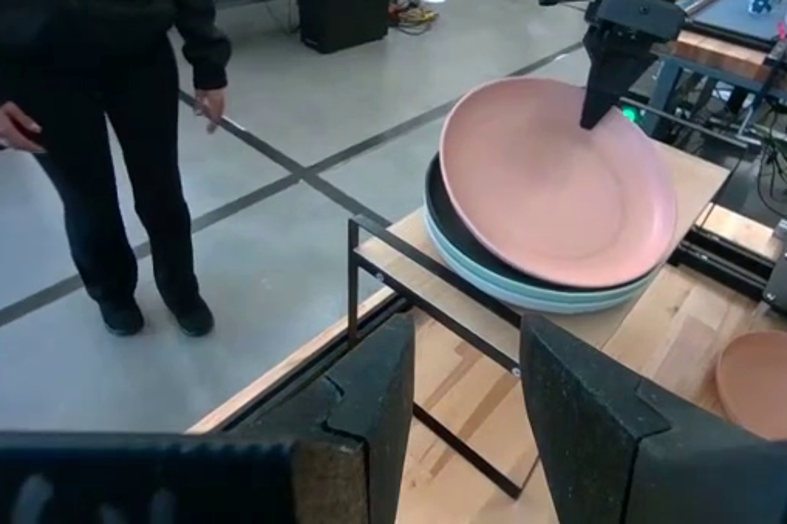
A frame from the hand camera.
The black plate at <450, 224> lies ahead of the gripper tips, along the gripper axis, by 262 mm.
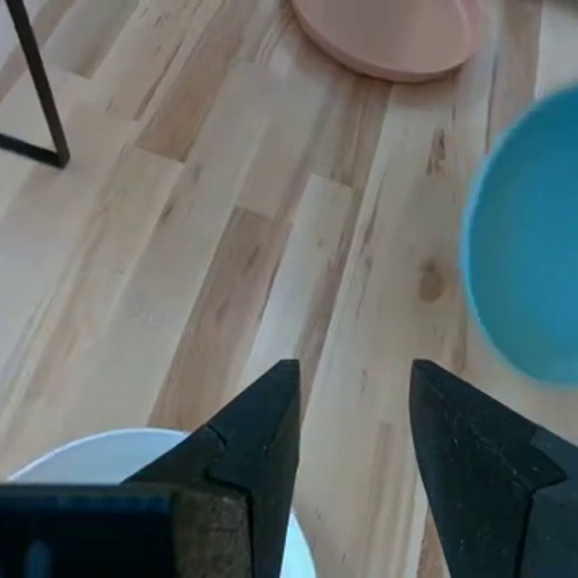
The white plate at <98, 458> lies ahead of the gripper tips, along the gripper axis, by 135 mm.
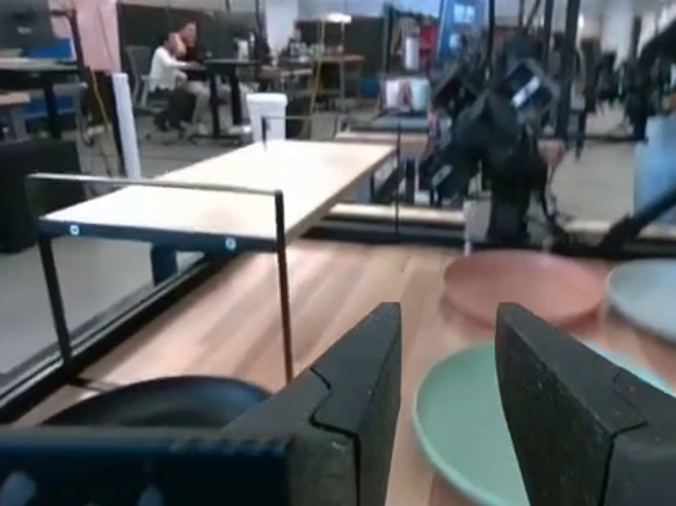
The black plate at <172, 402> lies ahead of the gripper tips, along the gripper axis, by 235 mm.
